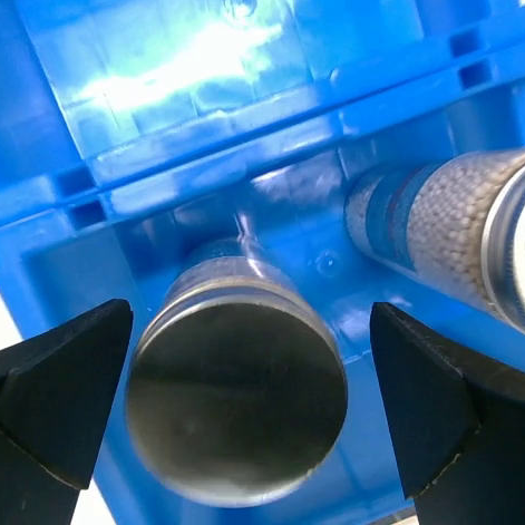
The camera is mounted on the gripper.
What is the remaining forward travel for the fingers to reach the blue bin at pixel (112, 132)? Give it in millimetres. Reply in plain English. 124 mm forward.
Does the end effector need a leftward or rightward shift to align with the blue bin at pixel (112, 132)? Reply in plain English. I'm going with left.
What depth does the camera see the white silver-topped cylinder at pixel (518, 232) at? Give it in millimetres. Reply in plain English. The depth is 112 mm.
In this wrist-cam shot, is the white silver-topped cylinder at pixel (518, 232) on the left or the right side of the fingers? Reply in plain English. I'm going with right.
